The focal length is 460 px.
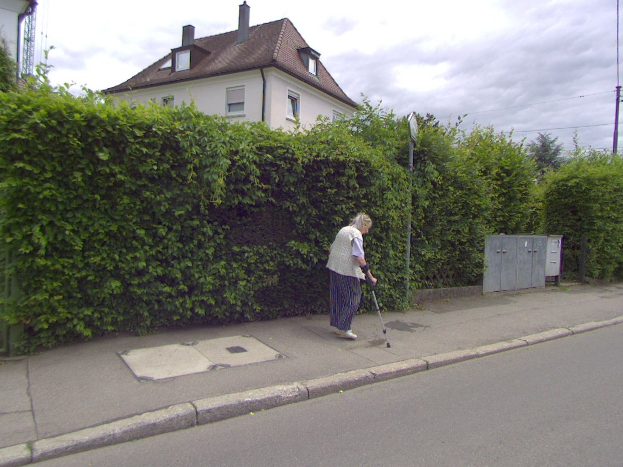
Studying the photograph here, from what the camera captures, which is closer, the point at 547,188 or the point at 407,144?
the point at 407,144

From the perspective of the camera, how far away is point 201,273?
545cm

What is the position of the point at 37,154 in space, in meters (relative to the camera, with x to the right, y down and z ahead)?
(-2.70, -0.75, 4.24)

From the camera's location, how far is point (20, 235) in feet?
14.2

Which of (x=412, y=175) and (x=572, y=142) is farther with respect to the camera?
(x=572, y=142)

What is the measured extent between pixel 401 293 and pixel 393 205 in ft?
4.58

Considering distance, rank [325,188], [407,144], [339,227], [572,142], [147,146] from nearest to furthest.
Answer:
[147,146], [339,227], [325,188], [407,144], [572,142]

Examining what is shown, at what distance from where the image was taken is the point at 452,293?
28.1ft

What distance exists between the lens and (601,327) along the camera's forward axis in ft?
23.9

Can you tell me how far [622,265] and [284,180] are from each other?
11289 millimetres

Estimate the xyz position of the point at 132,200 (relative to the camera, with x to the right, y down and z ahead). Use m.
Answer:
(-1.98, -0.36, 4.88)

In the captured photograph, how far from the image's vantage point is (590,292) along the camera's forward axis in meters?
10.1

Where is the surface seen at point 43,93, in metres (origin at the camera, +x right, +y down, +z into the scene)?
(-2.85, -1.43, 4.55)

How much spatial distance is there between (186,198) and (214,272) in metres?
0.95

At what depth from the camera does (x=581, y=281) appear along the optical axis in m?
11.7

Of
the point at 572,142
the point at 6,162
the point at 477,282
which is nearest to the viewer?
the point at 6,162

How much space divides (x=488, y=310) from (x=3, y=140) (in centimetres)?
711

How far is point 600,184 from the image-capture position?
11919mm

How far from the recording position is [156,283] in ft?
17.0

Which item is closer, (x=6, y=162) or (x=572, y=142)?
(x=6, y=162)

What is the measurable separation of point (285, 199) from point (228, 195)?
2.73ft

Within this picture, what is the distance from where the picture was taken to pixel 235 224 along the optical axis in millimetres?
5724

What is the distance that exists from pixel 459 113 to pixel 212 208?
5.37 m
